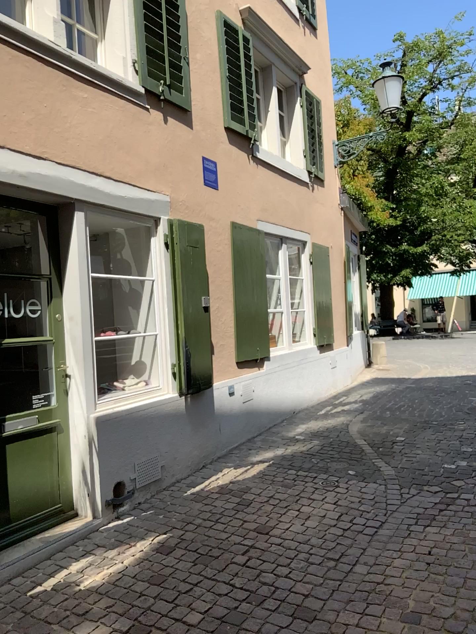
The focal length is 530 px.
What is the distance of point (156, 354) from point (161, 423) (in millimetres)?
591

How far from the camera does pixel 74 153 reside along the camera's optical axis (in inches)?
145

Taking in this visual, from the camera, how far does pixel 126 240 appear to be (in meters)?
4.64

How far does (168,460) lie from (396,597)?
7.27ft

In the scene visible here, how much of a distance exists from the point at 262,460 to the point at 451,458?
1.65 metres

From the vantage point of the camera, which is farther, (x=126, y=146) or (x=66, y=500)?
(x=126, y=146)

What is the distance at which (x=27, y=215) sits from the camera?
154 inches

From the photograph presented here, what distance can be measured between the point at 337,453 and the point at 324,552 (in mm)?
1844

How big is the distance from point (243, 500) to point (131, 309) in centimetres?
190

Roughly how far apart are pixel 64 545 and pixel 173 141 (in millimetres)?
3488

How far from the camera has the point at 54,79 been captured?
11.7 ft

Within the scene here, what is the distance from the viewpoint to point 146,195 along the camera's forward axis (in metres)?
4.28

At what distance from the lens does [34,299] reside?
396cm

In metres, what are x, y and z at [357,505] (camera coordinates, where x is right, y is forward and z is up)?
(0.84, 3.80, -1.36)

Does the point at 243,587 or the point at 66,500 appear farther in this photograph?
the point at 66,500

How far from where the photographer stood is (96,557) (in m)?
3.21

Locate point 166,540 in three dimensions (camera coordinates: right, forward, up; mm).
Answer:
(-464, 3387, -1433)

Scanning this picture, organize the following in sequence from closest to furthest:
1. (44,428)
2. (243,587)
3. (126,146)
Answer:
(243,587) < (44,428) < (126,146)

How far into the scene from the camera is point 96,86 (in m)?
3.94

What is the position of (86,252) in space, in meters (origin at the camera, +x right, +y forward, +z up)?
(-1.08, 3.78, 0.45)

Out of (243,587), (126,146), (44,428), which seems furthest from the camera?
(126,146)

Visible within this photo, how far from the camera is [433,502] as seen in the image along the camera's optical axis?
12.3 ft
